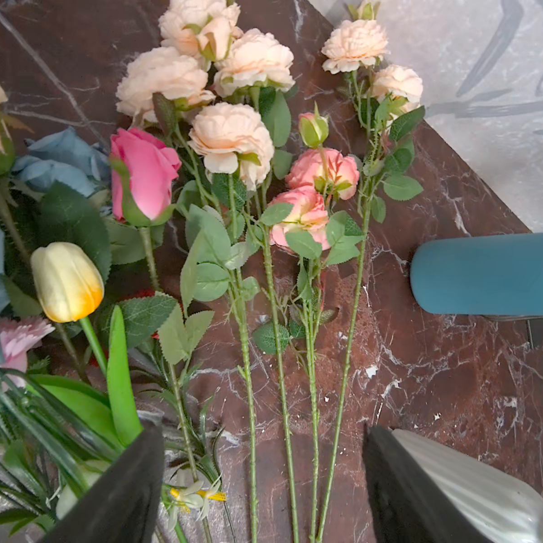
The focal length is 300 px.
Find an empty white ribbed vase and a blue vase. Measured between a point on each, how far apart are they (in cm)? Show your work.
Empty white ribbed vase: at (490, 493), depth ~ 29.1 cm
Blue vase: at (536, 273), depth ~ 31.1 cm
Difference across the image ~ 20.8 cm
Depth difference = 31.1 - 29.1 = 2.0 cm
Total distance = sqrt(difference across the image**2 + depth difference**2) = sqrt(20.8**2 + 2.0**2) = 20.9 cm
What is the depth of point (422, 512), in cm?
6.1
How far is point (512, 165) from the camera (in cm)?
53.5
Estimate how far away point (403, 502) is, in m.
0.07
